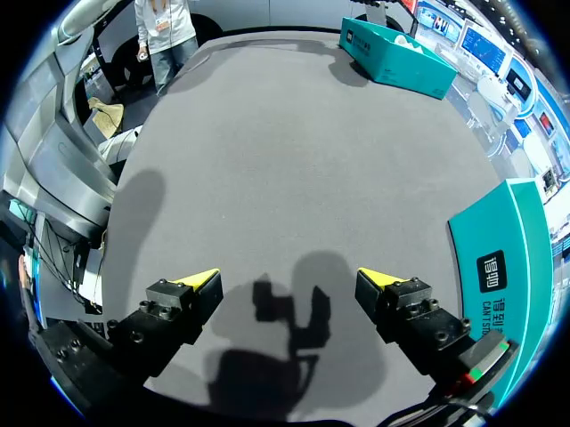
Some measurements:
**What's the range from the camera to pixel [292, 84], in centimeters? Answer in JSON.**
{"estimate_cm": 38.3}

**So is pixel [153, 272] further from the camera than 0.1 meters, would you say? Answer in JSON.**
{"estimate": true}

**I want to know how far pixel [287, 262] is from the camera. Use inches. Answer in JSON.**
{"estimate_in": 8.6}

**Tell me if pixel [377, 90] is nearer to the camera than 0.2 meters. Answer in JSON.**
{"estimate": false}

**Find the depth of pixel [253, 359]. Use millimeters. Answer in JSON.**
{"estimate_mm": 165}

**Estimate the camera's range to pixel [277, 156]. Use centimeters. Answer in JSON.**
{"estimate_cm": 28.6}

